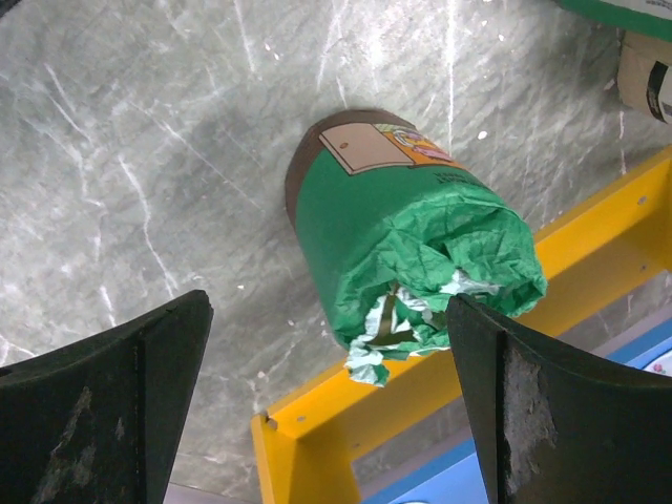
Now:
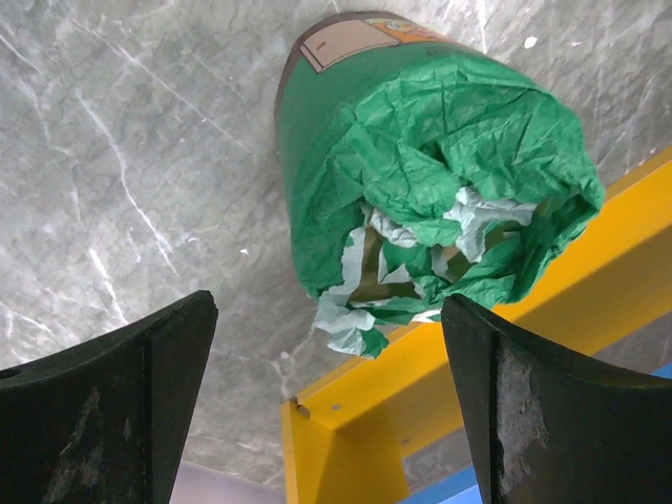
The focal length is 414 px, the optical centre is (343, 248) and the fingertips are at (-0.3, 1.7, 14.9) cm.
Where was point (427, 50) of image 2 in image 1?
[437, 178]
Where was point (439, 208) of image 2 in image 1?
[441, 284]
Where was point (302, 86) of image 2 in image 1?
[332, 179]
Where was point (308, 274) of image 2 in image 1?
[342, 326]
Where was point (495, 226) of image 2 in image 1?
[472, 293]
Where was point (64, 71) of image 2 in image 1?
[112, 140]
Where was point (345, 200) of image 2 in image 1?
[381, 280]
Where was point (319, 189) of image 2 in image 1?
[361, 270]
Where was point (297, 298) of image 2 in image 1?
[279, 326]
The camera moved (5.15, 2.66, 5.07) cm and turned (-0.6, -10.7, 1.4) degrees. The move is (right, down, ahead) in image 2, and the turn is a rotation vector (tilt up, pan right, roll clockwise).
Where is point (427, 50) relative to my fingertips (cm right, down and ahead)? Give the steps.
Match in image 1: (437, 178)
Lens distortion: small
Without the rotation = (437, 178) rotated by (0.6, 10.7, -1.4) degrees = (521, 166)
Shift in y = 166 - 50 = 116 px
Pixels from centre = 166 - 248 = -82 px
Depth = (focal length · move down - pixels from centre · move ahead) / shift = (414 · 2.66 - (-82) · 5.07) / 116 = (1101.24 - (-415.74)) / 116 = 1516.98 / 116 = 13.1 cm
Right of the camera = (x - centre x) · depth / focal length = (427 - 343) · 13.1 / 414 = 2.7 cm
Down from the camera = (y - centre y) · depth / focal length = (50 - 248) · 13.1 / 414 = -6.3 cm
From the fingertips = (right, down, depth) - fingertips = (2.7, -6.3, 13.1) - (-0.3, 1.7, 14.9) = (3.0, -8.0, -1.8) cm
Would the fingertips close on that exact spot? no
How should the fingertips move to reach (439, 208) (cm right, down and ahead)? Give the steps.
Match in image 1: (441, 284)
Lens distortion: small
Without the rotation = (441, 284) rotated by (0.6, 10.7, -1.4) degrees = (528, 278)
Shift in x = 528 - 439 = 89 px
Pixels from centre = 528 - 343 = 185 px
Depth = (focal length · move right - pixels from centre · move ahead) / shift = (414 · 5.15 - 185 · 5.07) / 89 = (2132.1 - 937.95) / 89 = 1194.15 / 89 = 13.4 cm
Right of the camera = (x - centre x) · depth / focal length = (439 - 343) · 13.4 / 414 = 3.1 cm
Down from the camera = (y - centre y) · depth / focal length = (208 - 248) · 13.4 / 414 = -1.3 cm
From the fingertips = (right, down, depth) - fingertips = (3.1, -1.3, 13.4) - (-0.3, 1.7, 14.9) = (3.4, -3.0, -1.5) cm
Would the fingertips close on that exact spot? no
